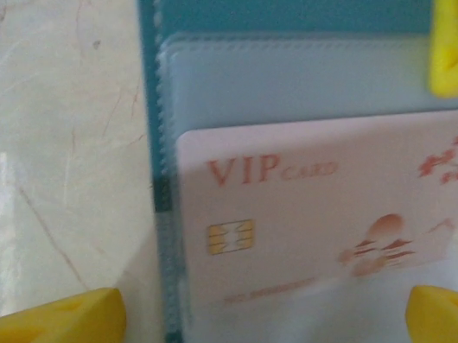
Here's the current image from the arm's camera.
Q1. Measure the gap from the fingertips to the holder at column 290, row 12.
A. 72 millimeters
B. 150 millimeters
C. 104 millimeters
D. 50 millimeters
A1. A

Q2. Report the horizontal and vertical correction that brings the gripper in line with the pale pink VIP card at column 333, row 219.
A. right by 19 millimeters, then down by 20 millimeters
B. right by 19 millimeters, then up by 20 millimeters
A2. B

Q3. Along the approach axis, how far is the pale pink VIP card at column 333, row 219 ahead of the jaws?
A. 11 millimeters
B. 109 millimeters
C. 52 millimeters
D. 24 millimeters
A3. A

